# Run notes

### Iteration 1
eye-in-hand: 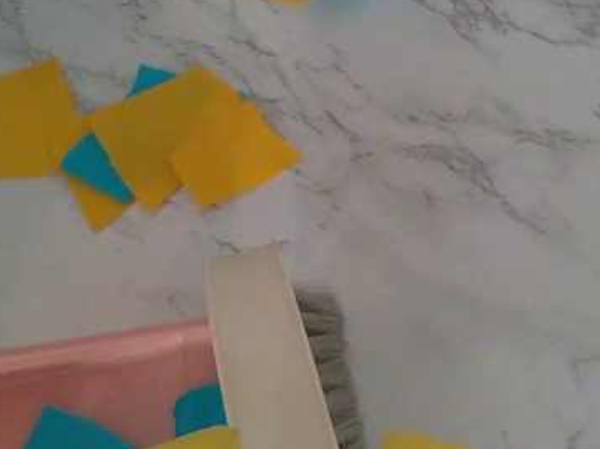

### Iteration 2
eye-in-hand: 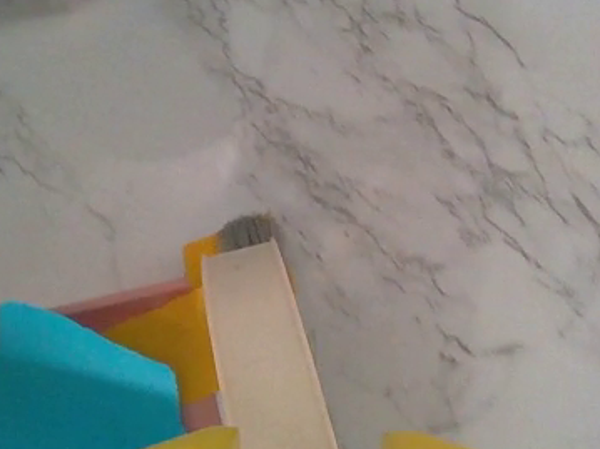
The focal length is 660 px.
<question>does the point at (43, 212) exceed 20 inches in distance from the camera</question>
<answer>no</answer>
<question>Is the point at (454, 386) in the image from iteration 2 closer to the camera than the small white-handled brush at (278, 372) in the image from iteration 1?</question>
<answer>no</answer>
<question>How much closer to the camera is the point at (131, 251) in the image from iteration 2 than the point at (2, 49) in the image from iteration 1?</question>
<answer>1.8 inches</answer>
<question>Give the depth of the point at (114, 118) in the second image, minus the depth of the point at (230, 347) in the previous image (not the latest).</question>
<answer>3.7 inches</answer>
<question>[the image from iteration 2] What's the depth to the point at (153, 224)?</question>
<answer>10.2 inches</answer>
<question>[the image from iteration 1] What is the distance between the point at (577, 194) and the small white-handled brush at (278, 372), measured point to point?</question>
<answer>6.1 inches</answer>
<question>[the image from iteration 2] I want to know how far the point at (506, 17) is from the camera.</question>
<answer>10.4 inches</answer>
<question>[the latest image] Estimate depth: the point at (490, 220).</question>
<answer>9.7 inches</answer>
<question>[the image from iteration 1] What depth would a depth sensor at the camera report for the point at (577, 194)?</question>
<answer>10.3 inches</answer>
